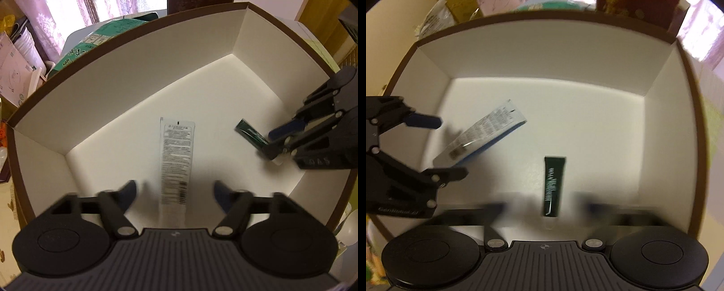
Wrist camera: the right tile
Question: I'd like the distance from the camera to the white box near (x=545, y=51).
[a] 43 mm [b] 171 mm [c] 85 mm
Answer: b

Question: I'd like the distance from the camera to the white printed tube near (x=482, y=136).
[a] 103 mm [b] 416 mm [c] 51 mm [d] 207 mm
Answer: d

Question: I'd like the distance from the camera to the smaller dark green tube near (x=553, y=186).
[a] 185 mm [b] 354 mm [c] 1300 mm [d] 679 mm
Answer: a

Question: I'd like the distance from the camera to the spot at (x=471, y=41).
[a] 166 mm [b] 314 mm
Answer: a

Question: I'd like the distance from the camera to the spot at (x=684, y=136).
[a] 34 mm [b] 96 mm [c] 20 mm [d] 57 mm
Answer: b

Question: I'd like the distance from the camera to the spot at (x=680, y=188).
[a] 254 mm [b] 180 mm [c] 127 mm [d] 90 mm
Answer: d

